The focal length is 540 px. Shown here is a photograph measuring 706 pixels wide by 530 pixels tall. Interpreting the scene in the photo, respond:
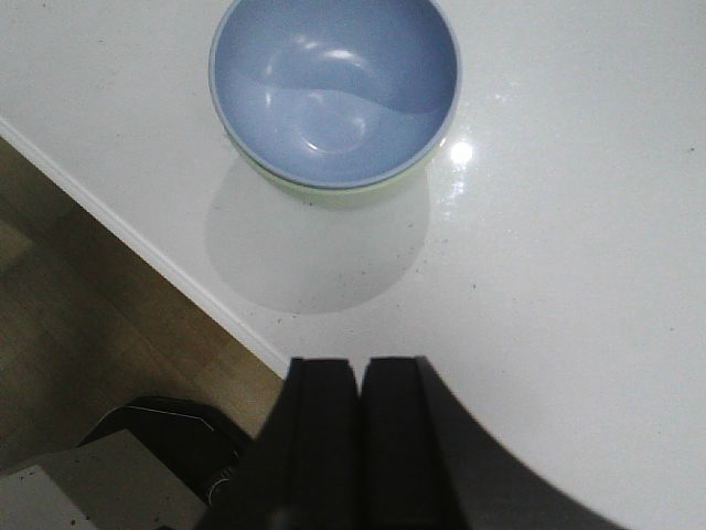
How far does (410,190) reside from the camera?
13.71 inches

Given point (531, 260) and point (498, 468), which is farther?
point (531, 260)

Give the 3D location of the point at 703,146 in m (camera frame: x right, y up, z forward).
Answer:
(0.228, 0.068, 0.353)

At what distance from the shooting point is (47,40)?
40.4 centimetres

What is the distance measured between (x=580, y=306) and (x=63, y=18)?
1.365 feet

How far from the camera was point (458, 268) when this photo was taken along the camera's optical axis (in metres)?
0.327

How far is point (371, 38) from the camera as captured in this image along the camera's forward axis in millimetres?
341

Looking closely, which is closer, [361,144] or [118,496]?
[361,144]

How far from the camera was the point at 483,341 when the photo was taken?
31.0cm

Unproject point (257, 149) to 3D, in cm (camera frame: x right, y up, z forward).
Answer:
(-5.4, 6.0, 31.7)

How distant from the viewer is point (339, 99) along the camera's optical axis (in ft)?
1.186

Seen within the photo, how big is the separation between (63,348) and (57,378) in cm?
5.6

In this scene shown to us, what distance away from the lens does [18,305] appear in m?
1.089

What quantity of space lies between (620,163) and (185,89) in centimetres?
29.5

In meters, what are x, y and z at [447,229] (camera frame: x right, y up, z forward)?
(0.061, 0.014, 0.337)

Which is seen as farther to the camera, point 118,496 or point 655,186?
point 118,496

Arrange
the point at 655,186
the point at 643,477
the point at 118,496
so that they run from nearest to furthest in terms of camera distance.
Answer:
the point at 643,477, the point at 655,186, the point at 118,496

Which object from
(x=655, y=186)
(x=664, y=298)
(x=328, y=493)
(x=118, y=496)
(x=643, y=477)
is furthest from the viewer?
(x=118, y=496)

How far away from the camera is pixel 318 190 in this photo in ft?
0.924

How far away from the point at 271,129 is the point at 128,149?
103 millimetres

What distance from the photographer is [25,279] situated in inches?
43.65

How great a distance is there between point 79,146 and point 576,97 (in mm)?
336

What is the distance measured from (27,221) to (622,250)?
3.893 ft
